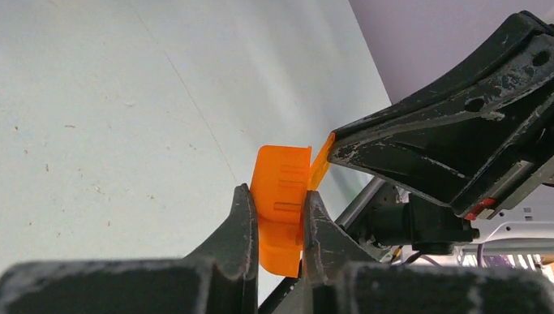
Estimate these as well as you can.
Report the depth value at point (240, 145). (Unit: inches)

about 15.9 in

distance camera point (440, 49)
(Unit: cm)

about 67.2 cm

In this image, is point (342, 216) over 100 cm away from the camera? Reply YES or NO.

NO

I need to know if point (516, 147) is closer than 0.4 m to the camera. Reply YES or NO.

YES

